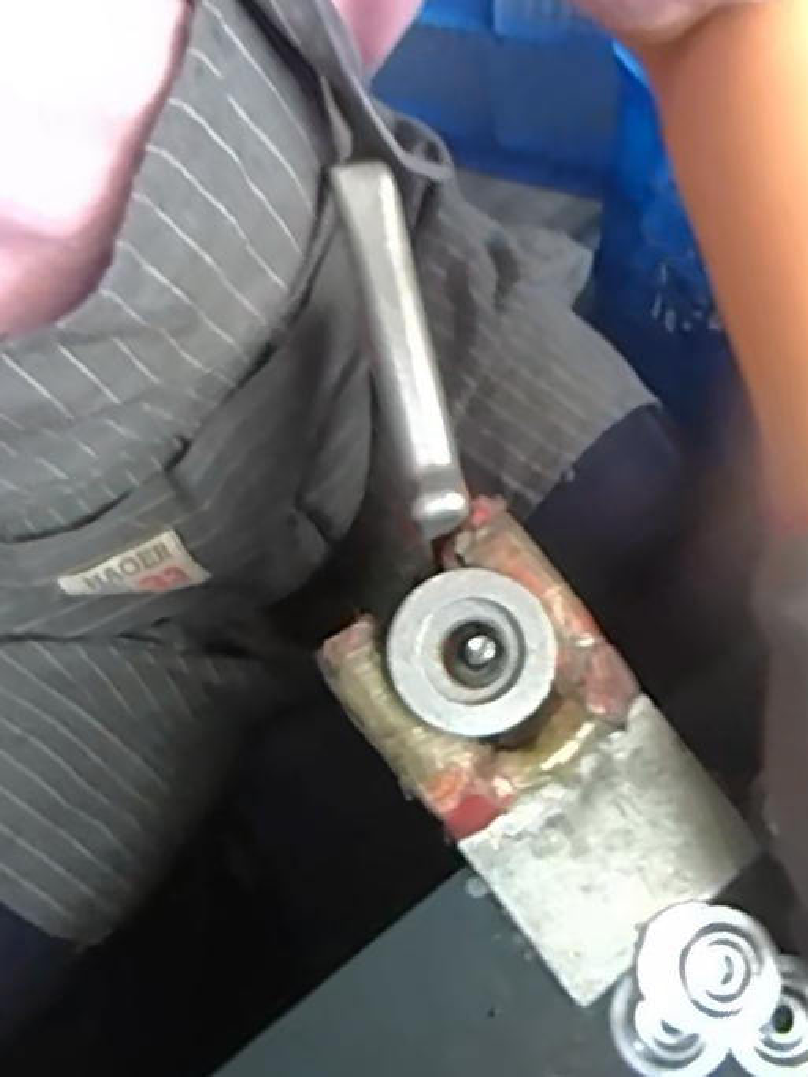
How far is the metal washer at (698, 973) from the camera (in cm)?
29.2
